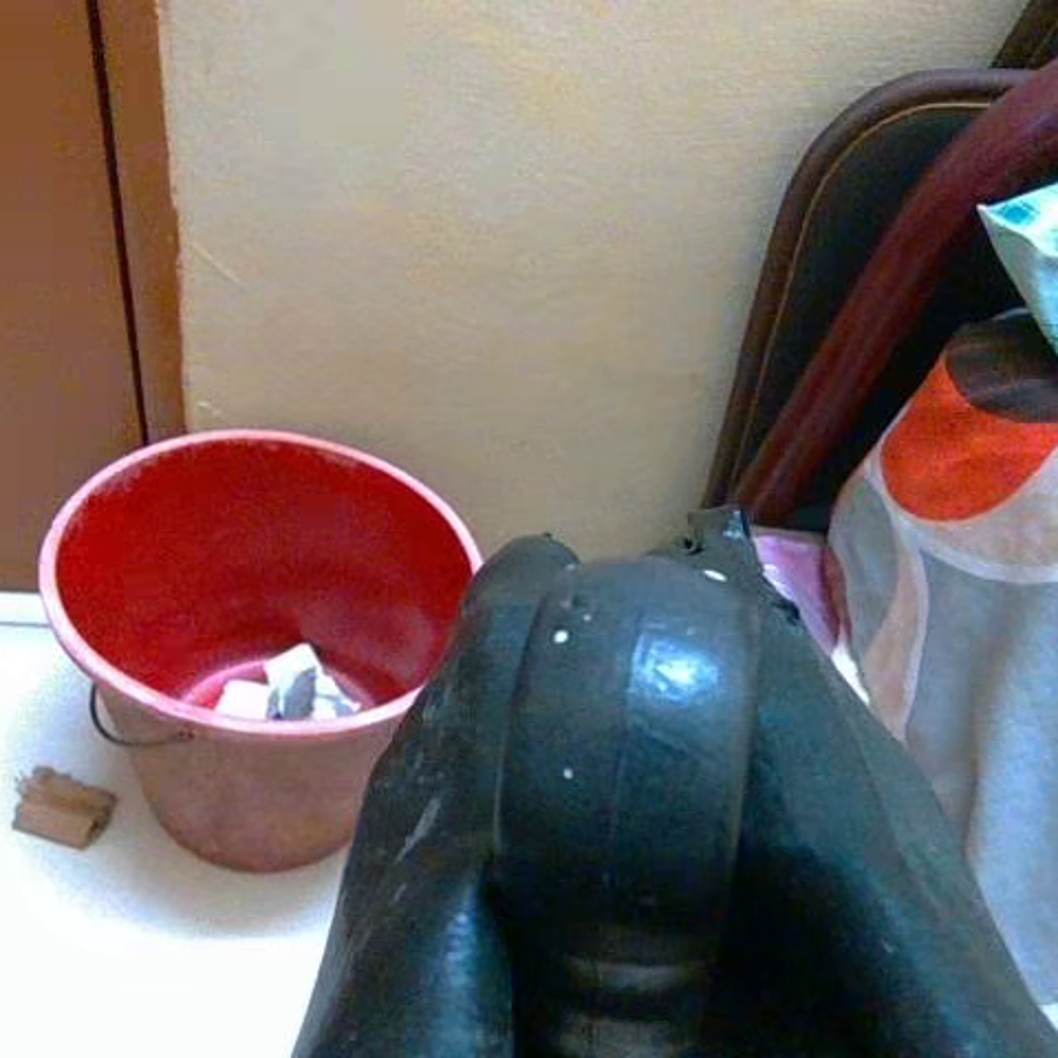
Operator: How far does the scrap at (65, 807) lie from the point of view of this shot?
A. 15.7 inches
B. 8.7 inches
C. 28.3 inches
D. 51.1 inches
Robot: C
